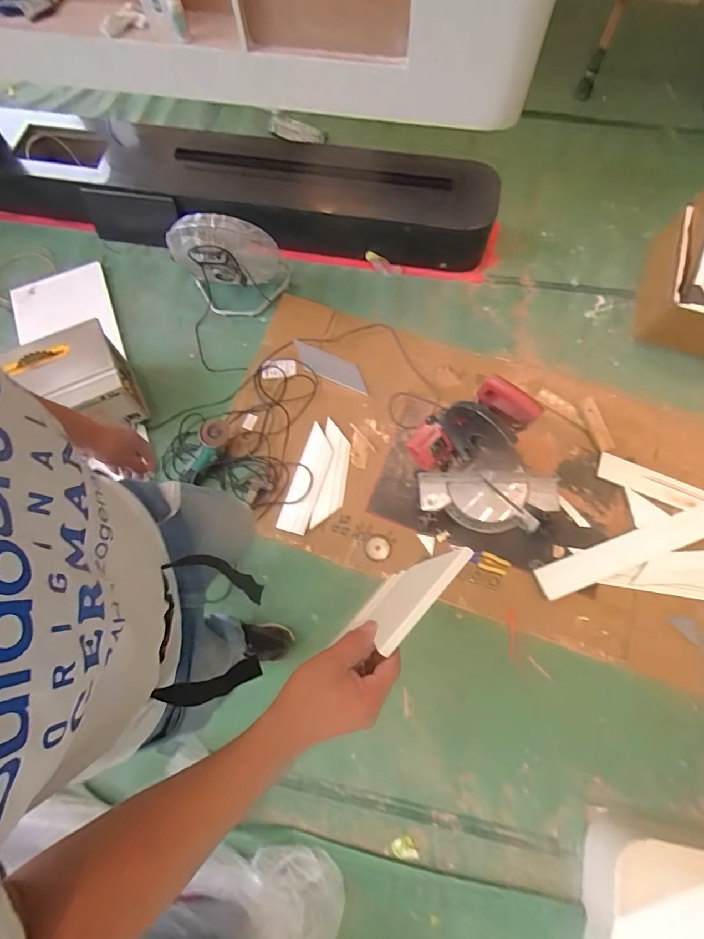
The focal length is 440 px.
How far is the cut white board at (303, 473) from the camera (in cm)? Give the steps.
Opposite edges: (323, 432), (287, 533)
Real span ≈ 38.5 cm
Apparent span = sqrt((323 - 287)^2 + (533 - 432)^2) = 107 px
Depth = focal length * real span / apparent span = 440 * 38.5 / 107 = 158.3 cm
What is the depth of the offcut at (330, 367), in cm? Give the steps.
Opposite edges: (294, 341), (367, 394)
Real span ≈ 35.4 cm
Apparent span = sqrt((367 - 294)^2 + (394 - 341)^2) = 90 px
Depth = focal length * real span / apparent span = 440 * 35.4 / 90 = 173.1 cm
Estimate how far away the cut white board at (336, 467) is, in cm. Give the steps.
Opposite edges: (329, 417), (310, 530)
Real span ≈ 41.1 cm
Apparent span = sqrt((329 - 310)^2 + (530 - 417)^2) = 115 px
Depth = focal length * real span / apparent span = 440 * 41.1 / 115 = 157.3 cm
